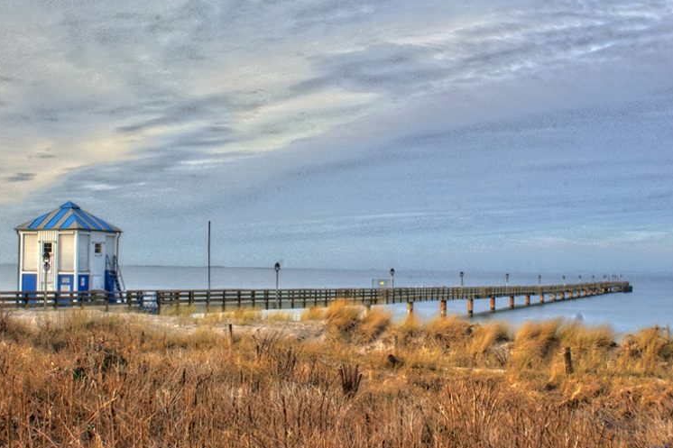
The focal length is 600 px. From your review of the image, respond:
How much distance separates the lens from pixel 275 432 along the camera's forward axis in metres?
4.92

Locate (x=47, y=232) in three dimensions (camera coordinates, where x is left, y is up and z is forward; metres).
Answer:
(16.15, -0.46, 33.39)

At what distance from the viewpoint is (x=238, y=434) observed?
519 cm

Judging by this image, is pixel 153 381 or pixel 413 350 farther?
pixel 413 350

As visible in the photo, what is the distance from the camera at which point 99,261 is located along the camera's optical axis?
115 feet

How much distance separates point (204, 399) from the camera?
6070 millimetres

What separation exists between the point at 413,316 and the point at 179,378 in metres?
15.3

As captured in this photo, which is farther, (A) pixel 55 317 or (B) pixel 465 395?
(A) pixel 55 317

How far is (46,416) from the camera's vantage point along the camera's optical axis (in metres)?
5.41

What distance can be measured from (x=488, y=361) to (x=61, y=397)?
11.5 m

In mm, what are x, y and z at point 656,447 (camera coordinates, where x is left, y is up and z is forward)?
(-2329, -1631, 4433)

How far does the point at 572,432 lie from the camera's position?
189 inches

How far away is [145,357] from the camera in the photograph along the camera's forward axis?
29.0 ft

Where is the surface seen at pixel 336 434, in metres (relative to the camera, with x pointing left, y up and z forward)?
(0.00, -1.66, 4.76)

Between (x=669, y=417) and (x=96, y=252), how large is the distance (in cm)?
3283

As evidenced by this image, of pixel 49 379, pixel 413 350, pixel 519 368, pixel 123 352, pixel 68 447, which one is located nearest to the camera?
pixel 68 447

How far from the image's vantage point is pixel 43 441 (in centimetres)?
434

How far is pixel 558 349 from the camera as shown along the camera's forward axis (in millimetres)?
16270

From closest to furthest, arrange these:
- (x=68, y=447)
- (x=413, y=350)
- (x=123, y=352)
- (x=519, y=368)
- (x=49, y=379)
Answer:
1. (x=68, y=447)
2. (x=49, y=379)
3. (x=123, y=352)
4. (x=519, y=368)
5. (x=413, y=350)

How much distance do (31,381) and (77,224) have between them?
96.1 feet

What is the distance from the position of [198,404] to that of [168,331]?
11.9 meters

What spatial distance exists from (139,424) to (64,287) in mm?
31777

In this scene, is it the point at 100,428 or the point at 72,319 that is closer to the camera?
the point at 100,428
